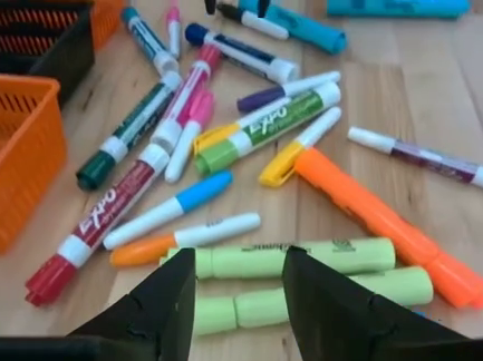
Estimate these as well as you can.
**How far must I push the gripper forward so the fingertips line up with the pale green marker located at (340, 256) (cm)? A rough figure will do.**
7 cm

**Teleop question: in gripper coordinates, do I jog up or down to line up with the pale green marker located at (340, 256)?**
down

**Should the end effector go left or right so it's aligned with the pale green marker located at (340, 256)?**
right

